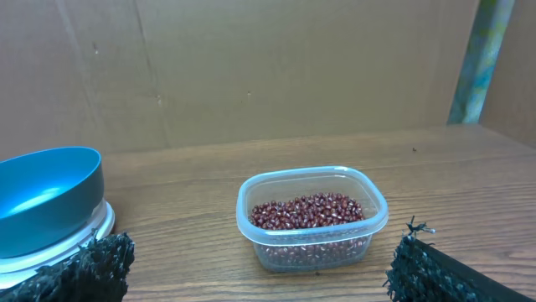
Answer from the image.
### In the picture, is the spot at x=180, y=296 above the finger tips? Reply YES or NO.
NO.

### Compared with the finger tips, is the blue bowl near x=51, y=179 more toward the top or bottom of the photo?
Top.

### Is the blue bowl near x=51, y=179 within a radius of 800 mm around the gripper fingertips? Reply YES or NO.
YES.

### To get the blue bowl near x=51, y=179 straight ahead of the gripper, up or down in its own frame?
Down.

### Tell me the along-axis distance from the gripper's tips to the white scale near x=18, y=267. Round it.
14 cm.

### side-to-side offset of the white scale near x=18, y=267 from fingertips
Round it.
Left: 26 cm.

